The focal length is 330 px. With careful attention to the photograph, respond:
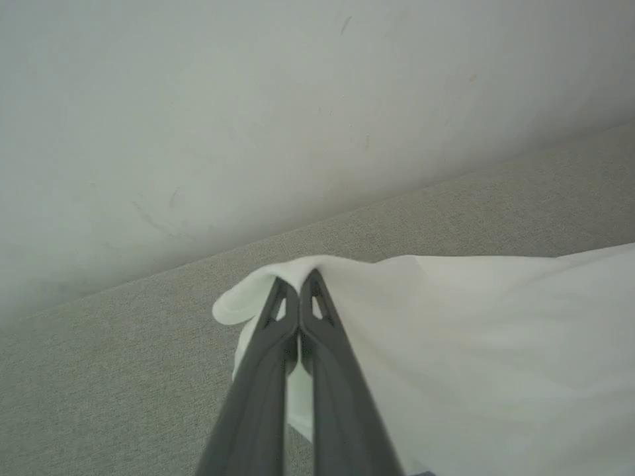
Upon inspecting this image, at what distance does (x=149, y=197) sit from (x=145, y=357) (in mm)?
171

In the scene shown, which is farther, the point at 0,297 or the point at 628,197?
the point at 0,297

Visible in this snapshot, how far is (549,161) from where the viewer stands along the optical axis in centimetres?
33.9

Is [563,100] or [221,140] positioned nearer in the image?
[221,140]

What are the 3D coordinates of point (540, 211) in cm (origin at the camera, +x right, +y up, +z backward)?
(20.3, 2.4, -29.8)

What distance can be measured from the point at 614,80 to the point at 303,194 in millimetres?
390

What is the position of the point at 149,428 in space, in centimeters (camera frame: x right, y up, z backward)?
(-10.3, -11.7, -19.6)

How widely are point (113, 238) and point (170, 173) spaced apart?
0.376ft

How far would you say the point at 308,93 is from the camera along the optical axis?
0.289 meters

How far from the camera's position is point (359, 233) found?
297mm

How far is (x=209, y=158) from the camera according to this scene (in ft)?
1.031

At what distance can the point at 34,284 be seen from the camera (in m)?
0.379

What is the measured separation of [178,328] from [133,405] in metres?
0.056

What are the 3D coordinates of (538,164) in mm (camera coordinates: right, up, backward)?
(228, 76, -338)

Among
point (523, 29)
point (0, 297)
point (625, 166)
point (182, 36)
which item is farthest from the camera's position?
point (0, 297)

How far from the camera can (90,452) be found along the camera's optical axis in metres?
0.189

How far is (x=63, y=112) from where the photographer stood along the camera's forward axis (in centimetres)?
24.6

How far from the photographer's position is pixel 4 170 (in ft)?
0.876

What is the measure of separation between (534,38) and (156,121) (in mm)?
357

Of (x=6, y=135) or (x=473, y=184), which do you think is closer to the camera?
(x=6, y=135)

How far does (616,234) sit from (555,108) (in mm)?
187

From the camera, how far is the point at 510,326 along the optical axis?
0.222 meters

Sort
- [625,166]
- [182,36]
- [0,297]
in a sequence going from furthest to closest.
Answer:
[0,297], [625,166], [182,36]
